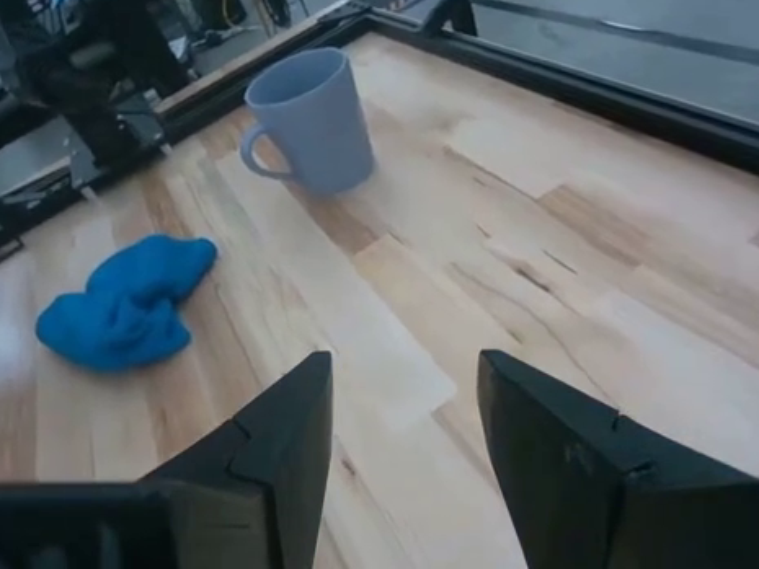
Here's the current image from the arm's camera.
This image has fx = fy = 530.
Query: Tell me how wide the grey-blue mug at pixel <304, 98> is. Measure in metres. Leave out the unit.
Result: 0.099
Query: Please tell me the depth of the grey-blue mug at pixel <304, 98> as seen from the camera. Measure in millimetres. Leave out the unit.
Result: 397
